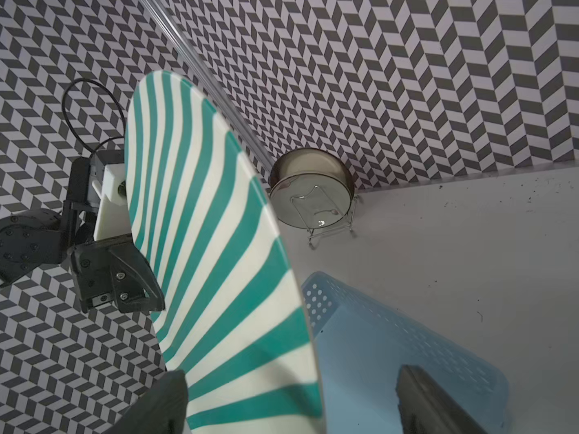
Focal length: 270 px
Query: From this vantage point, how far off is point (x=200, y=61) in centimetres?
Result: 70.7cm from the camera.
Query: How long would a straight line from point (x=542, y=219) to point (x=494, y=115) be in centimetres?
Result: I'd say 15.9cm.
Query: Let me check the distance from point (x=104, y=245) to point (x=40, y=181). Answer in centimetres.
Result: They're about 50.1cm apart.
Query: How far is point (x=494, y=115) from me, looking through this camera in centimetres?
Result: 45.3cm or so.
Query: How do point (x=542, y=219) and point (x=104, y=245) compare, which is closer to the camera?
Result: Should be point (x=104, y=245).
